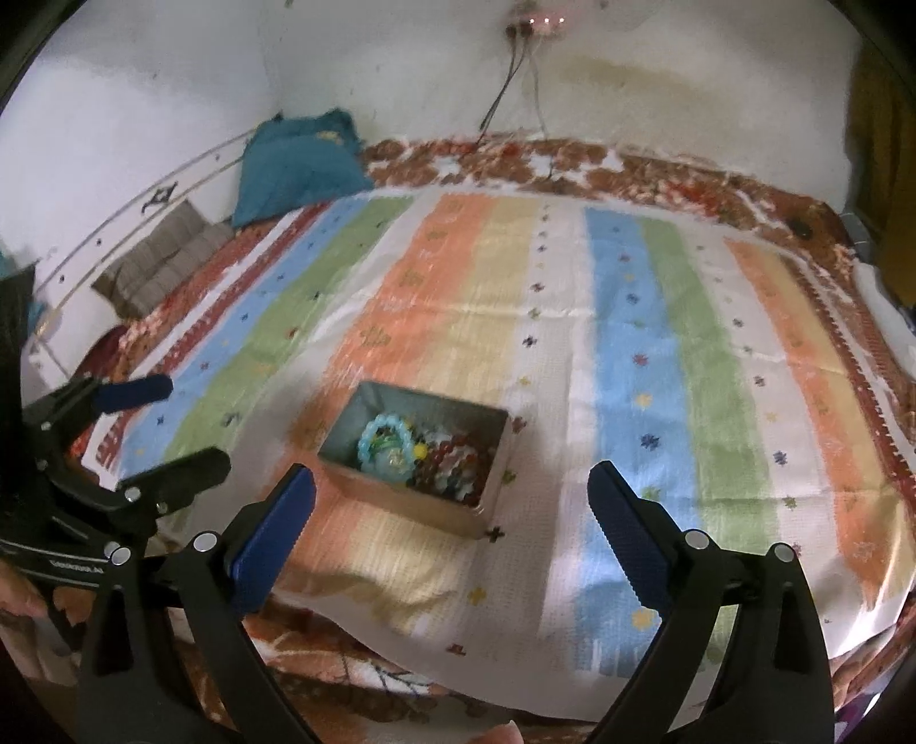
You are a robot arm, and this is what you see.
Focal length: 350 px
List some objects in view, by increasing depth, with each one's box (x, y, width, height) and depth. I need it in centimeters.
- grey box: [318, 381, 194, 158]; 29.3 cm
- turquoise bead bracelet: [357, 414, 57, 54]; 33.9 cm
- striped blanket: [84, 187, 832, 533]; 35.0 cm
- grey cushion: [127, 223, 107, 95]; 66.1 cm
- teal pillow: [232, 109, 142, 119]; 73.7 cm

